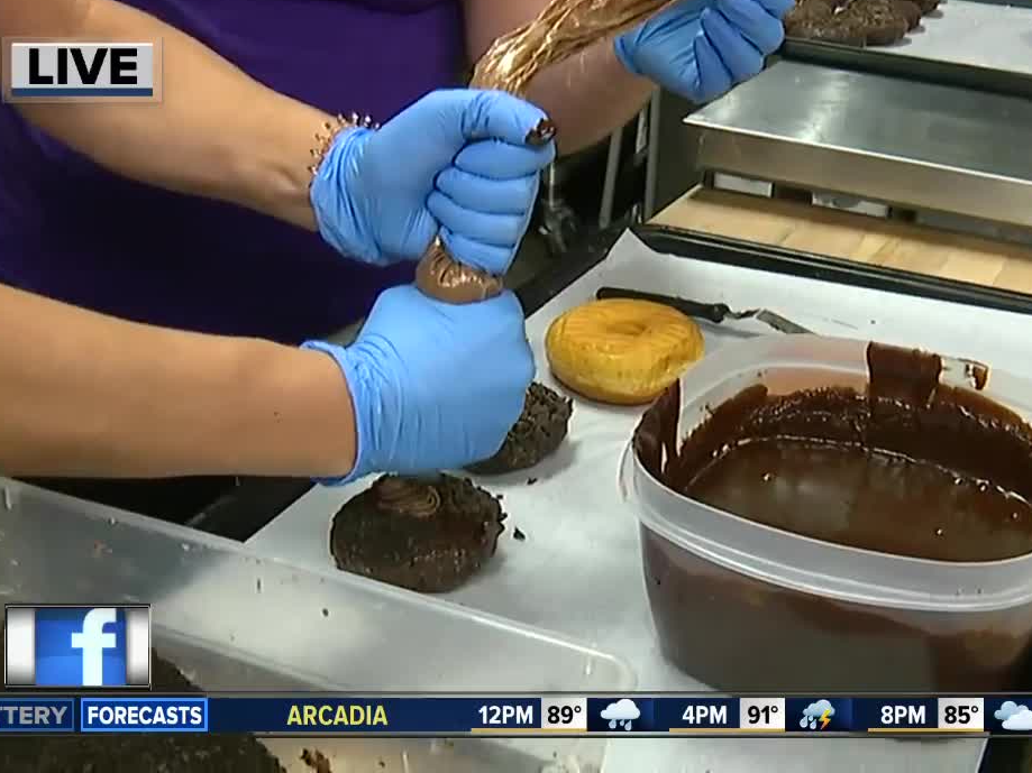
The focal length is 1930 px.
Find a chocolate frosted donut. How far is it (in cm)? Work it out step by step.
Position in the image: (418, 532)
Edge pixels: (331, 537), (503, 526)
Size in the image = √((503 − 331)² + (537 − 526)²) = 172 px
Actual size ≈ 9.2 cm
Distance from the camera = focal length × actual size / size in the image = 1930 × 9.2 / 172 = 103.2 cm
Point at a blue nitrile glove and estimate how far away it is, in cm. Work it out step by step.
Position in the image: (435, 181)
Edge pixels: (317, 212), (553, 149)
Size in the image = √((553 − 317)² + (212 − 149)²) = 244 px
Actual size ≈ 12.1 cm
Distance from the camera = focal length × actual size / size in the image = 1930 × 12.1 / 244 = 95.7 cm
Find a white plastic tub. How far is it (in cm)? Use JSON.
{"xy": [850, 587], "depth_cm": 90.7}
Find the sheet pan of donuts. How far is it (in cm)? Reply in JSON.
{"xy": [585, 426], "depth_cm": 118.5}
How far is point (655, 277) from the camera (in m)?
1.34
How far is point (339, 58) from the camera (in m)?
1.14
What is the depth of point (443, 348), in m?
0.94
